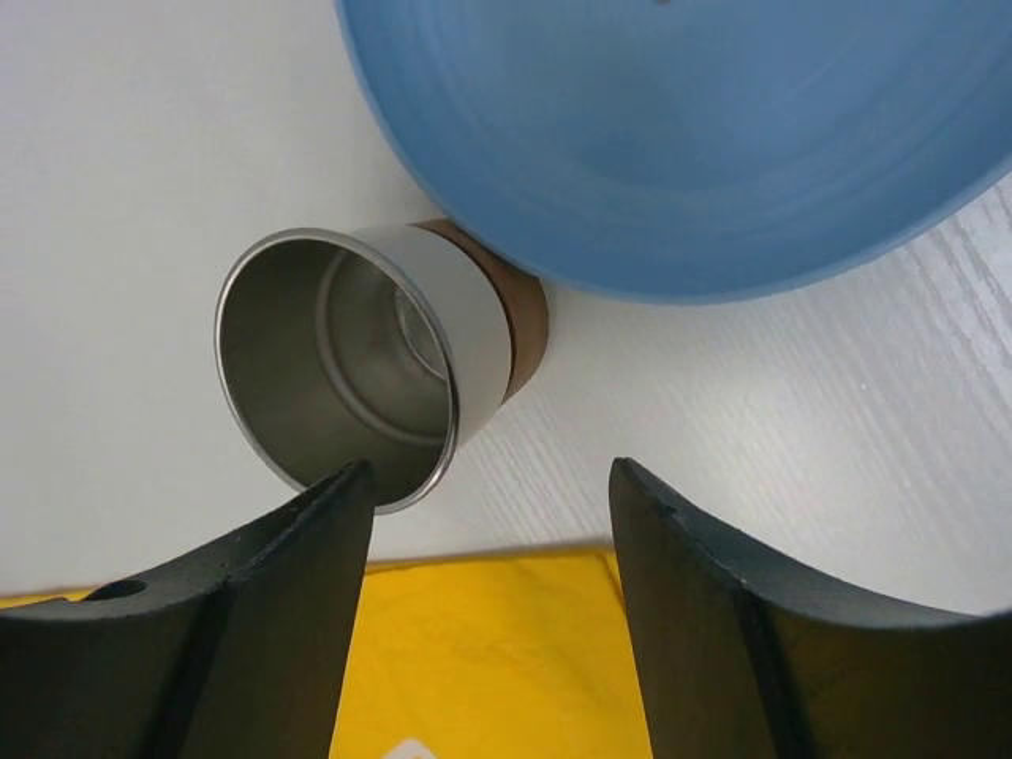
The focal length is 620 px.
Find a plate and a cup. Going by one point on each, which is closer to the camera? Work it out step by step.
Plate: pixel (680, 143), depth ~ 17.5 cm
Cup: pixel (372, 356), depth ~ 21.4 cm
Depths: 17.5 < 21.4
Answer: plate
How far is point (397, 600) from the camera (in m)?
0.293
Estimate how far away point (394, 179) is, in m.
0.221
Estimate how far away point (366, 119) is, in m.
0.216
